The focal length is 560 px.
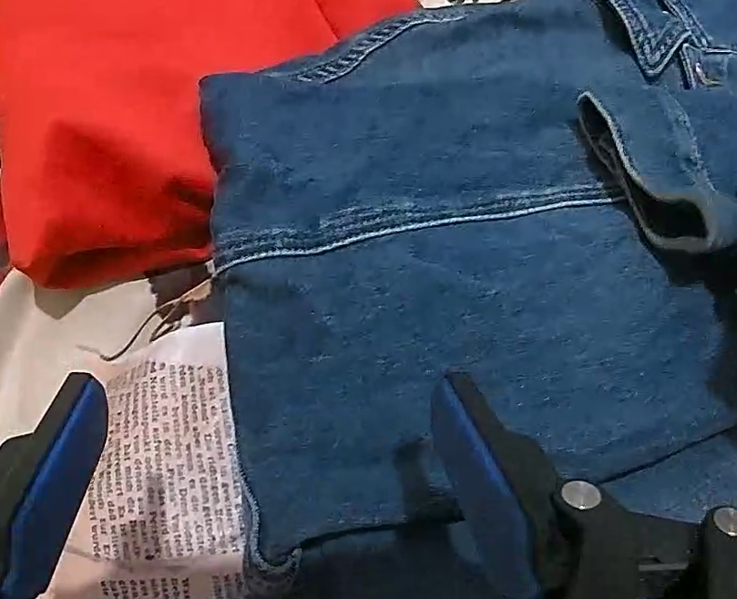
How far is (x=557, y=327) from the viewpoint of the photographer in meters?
0.179

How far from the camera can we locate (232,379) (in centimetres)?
17.8

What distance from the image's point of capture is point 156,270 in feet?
0.825

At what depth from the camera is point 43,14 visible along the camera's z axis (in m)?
0.234

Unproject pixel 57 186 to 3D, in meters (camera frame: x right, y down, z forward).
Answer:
(-0.125, -0.045, 0.199)

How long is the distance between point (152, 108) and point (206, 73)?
37mm

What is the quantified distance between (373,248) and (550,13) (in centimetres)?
17.2

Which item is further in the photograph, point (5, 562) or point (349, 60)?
point (349, 60)

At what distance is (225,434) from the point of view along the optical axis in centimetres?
19.5

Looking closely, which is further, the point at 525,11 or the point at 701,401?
the point at 525,11

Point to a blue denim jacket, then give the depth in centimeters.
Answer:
(452, 217), 19.9 centimeters

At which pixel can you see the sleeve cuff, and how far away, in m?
[661, 199], 0.195 m

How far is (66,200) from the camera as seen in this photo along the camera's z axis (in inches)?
7.90

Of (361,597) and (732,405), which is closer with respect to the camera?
(361,597)

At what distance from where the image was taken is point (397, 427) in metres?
0.169

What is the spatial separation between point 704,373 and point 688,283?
0.035 meters

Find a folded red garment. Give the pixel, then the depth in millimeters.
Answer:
(124, 108), 214 millimeters

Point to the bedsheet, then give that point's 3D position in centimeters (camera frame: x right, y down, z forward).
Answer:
(169,472), at (-6.9, 6.4, 18.7)

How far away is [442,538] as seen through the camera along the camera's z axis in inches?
5.93

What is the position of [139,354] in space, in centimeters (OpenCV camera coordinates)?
(-9.3, 2.4, 21.7)

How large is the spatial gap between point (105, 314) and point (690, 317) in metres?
0.247
